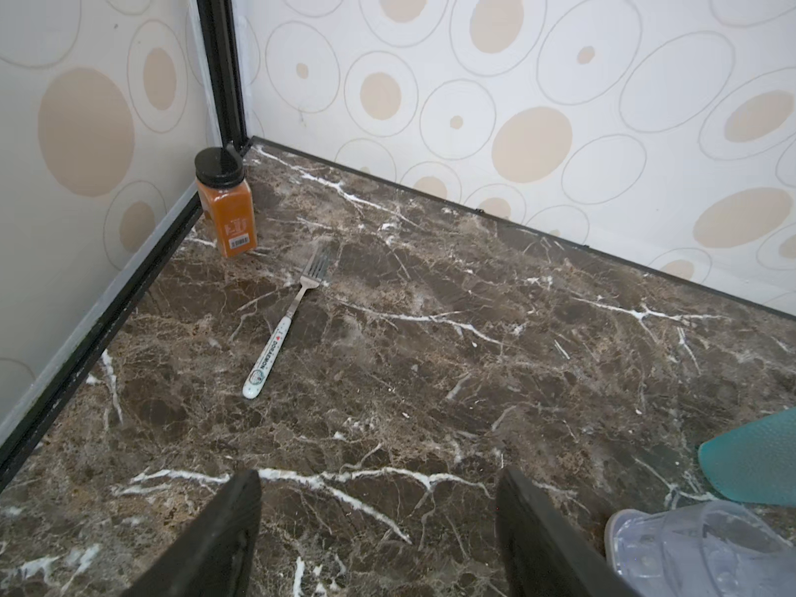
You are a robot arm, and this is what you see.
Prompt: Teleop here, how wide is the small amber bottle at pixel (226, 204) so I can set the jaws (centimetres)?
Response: 4.7 centimetres

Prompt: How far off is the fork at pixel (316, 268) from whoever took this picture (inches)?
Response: 16.0 inches

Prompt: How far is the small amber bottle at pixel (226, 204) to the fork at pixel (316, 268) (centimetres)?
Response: 11.9 centimetres

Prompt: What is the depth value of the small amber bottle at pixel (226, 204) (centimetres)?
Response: 33.0 centimetres

